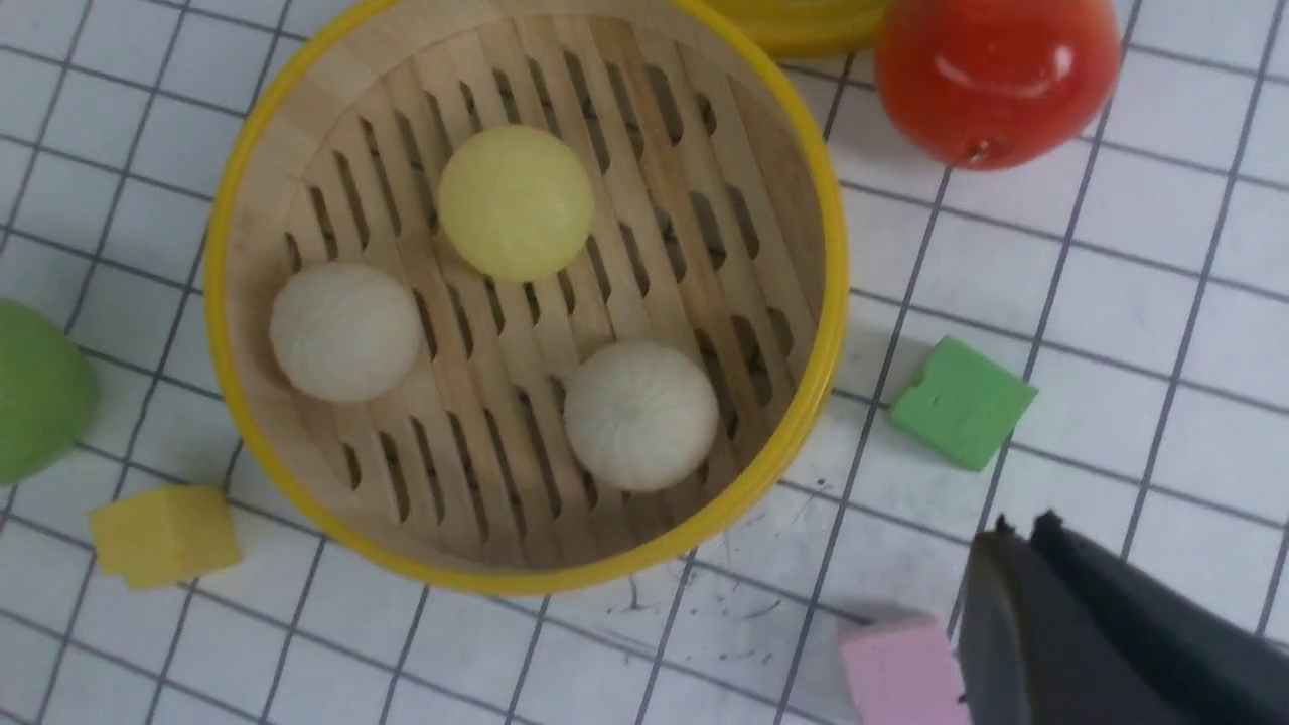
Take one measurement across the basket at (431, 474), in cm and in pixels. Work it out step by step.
True size ≈ 22.1 cm
Edges: (206, 297), (846, 297)
Size in the image = 846 - 206 = 640 px
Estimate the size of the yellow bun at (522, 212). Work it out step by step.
True size ≈ 5.4 cm
Edges: (472, 137), (559, 268)
Size in the image = √((559 - 472)² + (268 - 137)²) = 157 px
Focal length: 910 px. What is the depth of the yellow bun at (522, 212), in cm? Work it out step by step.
Depth = focal length × true size / size in the image = 910 × 5.4 / 157 = 31.3 cm
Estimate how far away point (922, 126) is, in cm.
30.9
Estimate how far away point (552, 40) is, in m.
0.35
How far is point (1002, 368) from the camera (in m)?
0.31
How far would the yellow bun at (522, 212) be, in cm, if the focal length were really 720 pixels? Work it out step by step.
Depth = focal length × true size / size in the image = 720 × 5.4 / 157 = 24.8 cm
